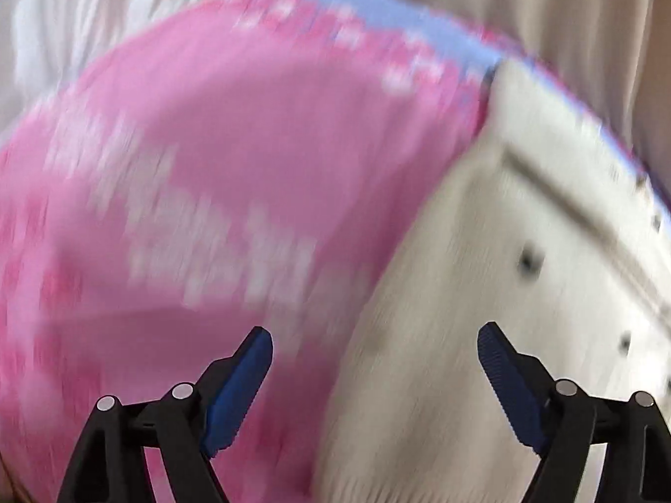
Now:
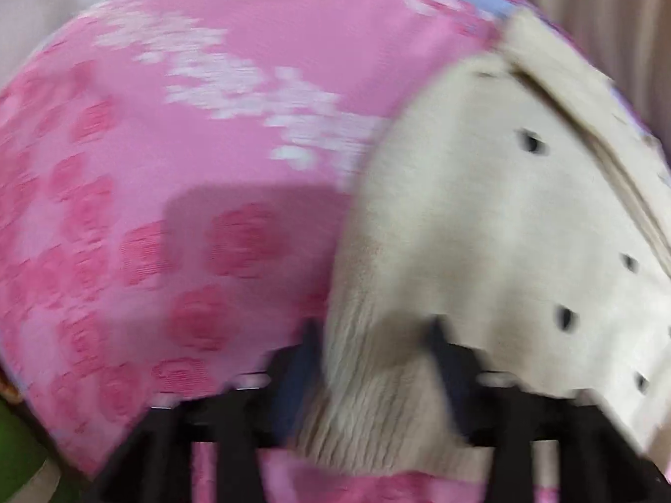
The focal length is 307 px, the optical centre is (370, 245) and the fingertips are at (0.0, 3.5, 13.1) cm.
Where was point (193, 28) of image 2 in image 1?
[147, 143]
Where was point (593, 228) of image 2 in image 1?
[589, 330]
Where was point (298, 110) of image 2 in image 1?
[275, 266]
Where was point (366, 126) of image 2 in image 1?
[352, 280]
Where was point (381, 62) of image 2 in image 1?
[361, 179]
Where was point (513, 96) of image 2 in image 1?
[507, 200]
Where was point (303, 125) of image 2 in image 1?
[282, 289]
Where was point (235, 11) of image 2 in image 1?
[192, 114]
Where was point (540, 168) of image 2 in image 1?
[538, 290]
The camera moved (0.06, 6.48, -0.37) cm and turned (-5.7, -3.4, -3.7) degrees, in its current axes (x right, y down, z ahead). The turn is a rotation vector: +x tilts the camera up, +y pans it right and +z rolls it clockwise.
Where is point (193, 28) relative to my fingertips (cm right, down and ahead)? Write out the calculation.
In image 1: (147, 143)
Lens distortion: too large to triangulate
Depth ~ 14.1 cm
Right of the camera ~ -12.0 cm
Down from the camera ~ -14.7 cm
From the fingertips = (right, down, depth) - fingertips = (-12.0, -14.7, 14.1) - (0.0, 3.5, 13.1) = (-12.0, -18.2, 1.0) cm
Would the fingertips close on that exact spot? no
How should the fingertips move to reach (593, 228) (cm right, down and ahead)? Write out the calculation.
In image 1: (589, 330)
Lens distortion: too large to triangulate
Depth ~ 18.0 cm
Right of the camera ~ 16.2 cm
Down from the camera ~ -1.3 cm
From the fingertips = (right, down, depth) - fingertips = (16.2, -1.3, 18.0) - (0.0, 3.5, 13.1) = (16.2, -4.8, 4.9) cm
Would the fingertips close on that exact spot? no
